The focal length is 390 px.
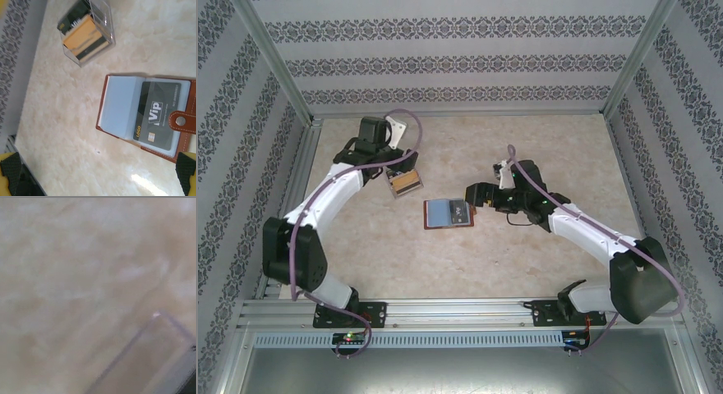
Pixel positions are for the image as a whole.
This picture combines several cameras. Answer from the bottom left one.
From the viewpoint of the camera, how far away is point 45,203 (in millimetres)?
382

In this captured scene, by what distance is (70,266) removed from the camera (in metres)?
0.347

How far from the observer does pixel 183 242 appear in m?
0.322

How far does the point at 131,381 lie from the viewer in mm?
228

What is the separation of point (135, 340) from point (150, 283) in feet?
0.294

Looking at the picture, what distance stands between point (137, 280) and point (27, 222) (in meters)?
0.125

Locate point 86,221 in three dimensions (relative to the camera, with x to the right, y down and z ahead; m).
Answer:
(-0.009, -0.067, 0.360)

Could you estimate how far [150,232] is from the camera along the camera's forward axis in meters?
0.336

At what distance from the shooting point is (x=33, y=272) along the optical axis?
14.04 inches

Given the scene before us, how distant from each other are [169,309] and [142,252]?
0.057 meters

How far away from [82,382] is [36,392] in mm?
38

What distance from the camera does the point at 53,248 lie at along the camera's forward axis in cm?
36.0

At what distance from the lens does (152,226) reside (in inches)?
13.26

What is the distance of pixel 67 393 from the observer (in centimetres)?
30.5

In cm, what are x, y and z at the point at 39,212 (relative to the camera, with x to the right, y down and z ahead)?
(-5.2, -7.8, 38.0)

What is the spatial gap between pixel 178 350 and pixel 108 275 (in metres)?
0.125

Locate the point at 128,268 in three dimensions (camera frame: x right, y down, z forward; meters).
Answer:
(0.026, -0.023, 0.329)

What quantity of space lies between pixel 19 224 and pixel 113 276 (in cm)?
11.1
